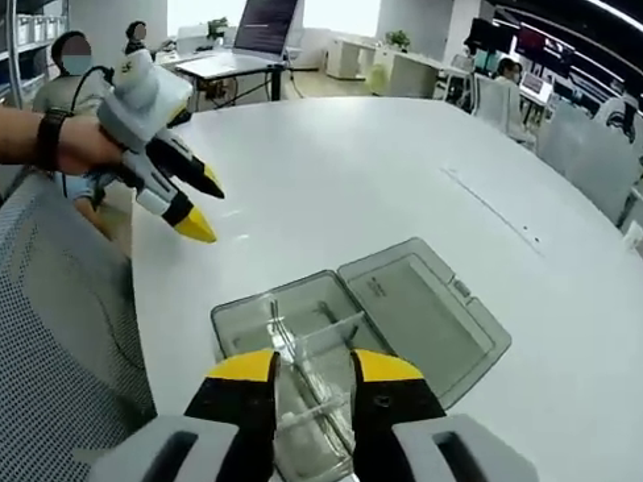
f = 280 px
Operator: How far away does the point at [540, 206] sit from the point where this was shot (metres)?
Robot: The camera is separated from the point at [540, 206] by 0.519 metres.
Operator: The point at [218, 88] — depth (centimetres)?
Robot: The z-distance from the camera to the point at [218, 88] is 252.6 centimetres.
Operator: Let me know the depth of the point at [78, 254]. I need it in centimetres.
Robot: The camera is separated from the point at [78, 254] by 20.6 centimetres.
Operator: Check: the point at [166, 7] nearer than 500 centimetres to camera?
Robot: Yep.
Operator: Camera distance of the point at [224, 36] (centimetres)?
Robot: The point at [224, 36] lies at roughly 218.0 centimetres from the camera.
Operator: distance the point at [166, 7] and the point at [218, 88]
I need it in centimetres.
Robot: The Euclidean distance from the point at [166, 7] to the point at [218, 88] measures 213.0 centimetres.
